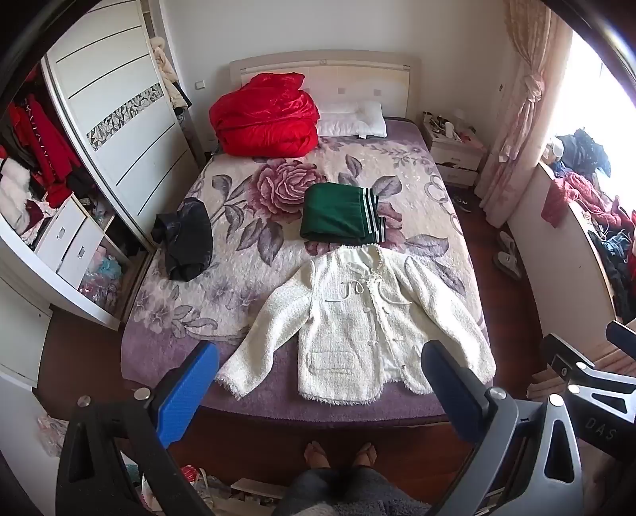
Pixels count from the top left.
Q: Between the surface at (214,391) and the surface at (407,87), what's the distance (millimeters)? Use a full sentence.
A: The straight-line distance between the surface at (214,391) and the surface at (407,87) is 2233 millimeters.
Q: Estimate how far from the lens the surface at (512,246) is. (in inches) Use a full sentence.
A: The distance from the camera to the surface at (512,246) is 58.4 inches.
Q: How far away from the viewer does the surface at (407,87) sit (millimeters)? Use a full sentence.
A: Seen from the camera, the surface at (407,87) lies at a depth of 1450 millimeters.
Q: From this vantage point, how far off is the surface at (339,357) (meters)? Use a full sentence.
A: The z-distance from the camera to the surface at (339,357) is 0.715 meters.
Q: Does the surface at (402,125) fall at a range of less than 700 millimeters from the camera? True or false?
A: false
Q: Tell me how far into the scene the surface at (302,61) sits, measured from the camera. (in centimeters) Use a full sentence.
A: From the viewpoint of this photo, the surface at (302,61) is 137.9 centimeters away.
